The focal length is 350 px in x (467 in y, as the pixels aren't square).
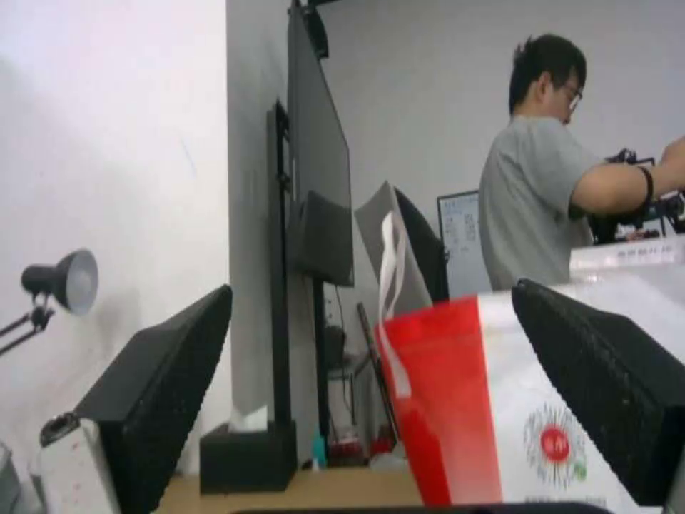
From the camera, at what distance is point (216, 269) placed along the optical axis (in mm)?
963

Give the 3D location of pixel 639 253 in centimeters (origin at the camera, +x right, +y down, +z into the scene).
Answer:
(34.4, -0.5, 40.0)

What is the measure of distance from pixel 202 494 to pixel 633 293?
85.1 centimetres

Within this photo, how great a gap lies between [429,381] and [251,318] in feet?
2.672

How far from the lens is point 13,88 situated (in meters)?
1.150

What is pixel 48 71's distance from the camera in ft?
3.715

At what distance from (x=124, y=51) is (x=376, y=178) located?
8.153 feet

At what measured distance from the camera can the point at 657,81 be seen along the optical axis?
2.744 meters

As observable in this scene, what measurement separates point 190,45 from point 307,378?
3.234 ft

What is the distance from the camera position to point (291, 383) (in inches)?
48.80

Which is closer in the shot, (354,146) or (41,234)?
(41,234)

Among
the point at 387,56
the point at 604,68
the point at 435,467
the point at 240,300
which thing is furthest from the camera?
the point at 387,56

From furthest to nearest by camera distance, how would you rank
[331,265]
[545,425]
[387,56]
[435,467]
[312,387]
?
[387,56]
[312,387]
[331,265]
[435,467]
[545,425]

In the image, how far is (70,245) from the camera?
3.457 feet

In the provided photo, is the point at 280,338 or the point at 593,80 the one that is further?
the point at 593,80

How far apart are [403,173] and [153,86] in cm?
251.9

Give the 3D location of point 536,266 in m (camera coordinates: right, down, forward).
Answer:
(0.568, 0.018, 1.021)

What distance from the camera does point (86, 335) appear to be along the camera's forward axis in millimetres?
1011

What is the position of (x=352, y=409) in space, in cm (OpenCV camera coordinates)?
(4.5, 64.0, 195.8)

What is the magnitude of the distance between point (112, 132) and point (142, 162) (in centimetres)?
14.0

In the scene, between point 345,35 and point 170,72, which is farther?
point 345,35

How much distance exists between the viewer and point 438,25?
333.3cm

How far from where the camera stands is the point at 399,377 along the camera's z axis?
36.7 cm
